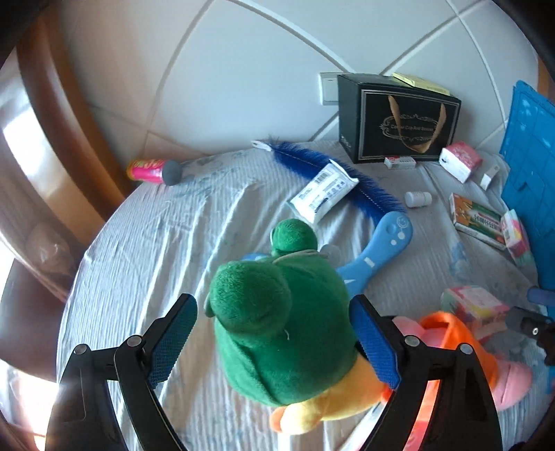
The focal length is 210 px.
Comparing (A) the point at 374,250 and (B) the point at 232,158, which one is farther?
(B) the point at 232,158

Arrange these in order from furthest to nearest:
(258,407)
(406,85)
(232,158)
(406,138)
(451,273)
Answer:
(232,158) > (406,138) > (406,85) > (451,273) > (258,407)

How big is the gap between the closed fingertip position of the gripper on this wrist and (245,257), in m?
0.185

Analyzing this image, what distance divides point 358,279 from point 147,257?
36.6cm

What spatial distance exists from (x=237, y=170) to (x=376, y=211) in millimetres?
321

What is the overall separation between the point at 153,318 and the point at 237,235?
0.194 m

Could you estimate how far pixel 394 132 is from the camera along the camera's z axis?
347 millimetres

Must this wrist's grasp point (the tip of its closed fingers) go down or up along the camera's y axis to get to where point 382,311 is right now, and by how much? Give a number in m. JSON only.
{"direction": "down", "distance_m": 0.062}

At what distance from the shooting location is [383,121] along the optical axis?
0.334 meters

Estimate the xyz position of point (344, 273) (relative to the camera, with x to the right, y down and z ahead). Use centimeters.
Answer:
(9.2, 5.0, 25.8)

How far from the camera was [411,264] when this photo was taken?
258 mm

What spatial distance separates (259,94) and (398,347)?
0.533m

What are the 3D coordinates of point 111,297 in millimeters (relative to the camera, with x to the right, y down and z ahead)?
(-311, 122, 313)

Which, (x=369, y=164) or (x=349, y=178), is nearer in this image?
(x=349, y=178)

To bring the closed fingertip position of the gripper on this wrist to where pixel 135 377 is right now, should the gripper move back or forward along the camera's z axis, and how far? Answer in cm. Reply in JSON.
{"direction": "back", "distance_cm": 8.3}

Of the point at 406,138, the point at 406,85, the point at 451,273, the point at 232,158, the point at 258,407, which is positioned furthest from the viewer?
the point at 232,158

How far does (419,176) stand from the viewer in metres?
0.363

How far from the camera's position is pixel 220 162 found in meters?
0.522

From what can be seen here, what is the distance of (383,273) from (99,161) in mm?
755

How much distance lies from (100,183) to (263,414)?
2.452 feet

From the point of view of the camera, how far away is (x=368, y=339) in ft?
0.265

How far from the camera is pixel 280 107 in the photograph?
1.491ft

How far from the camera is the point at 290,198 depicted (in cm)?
38.1

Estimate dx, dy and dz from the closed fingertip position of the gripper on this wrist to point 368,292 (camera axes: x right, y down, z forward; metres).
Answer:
(0.126, 0.041, 0.119)

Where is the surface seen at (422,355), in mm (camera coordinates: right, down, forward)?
(57, 46, 56)

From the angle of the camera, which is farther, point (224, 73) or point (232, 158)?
point (232, 158)

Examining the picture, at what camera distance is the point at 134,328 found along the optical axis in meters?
0.267
